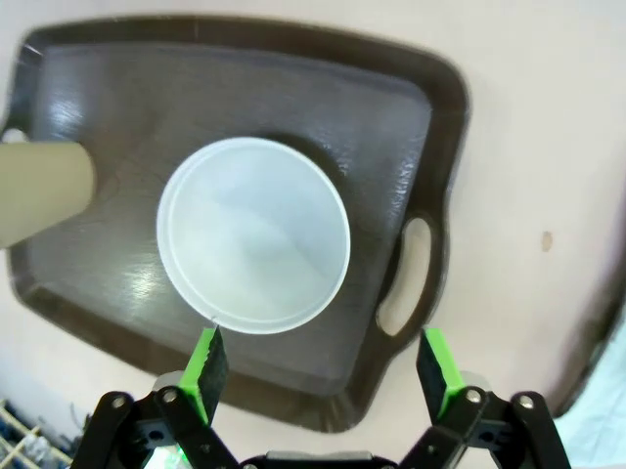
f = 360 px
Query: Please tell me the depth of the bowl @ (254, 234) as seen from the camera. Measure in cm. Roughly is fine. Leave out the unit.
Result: 24
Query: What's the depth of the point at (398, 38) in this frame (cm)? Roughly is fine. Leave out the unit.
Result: 20
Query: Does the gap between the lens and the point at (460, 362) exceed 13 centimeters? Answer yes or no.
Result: Yes.
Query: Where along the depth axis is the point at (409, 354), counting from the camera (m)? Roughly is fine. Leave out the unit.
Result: 0.27
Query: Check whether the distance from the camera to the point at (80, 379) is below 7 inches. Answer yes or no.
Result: No.
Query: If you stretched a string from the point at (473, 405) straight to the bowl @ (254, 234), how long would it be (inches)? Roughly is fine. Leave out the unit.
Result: 7
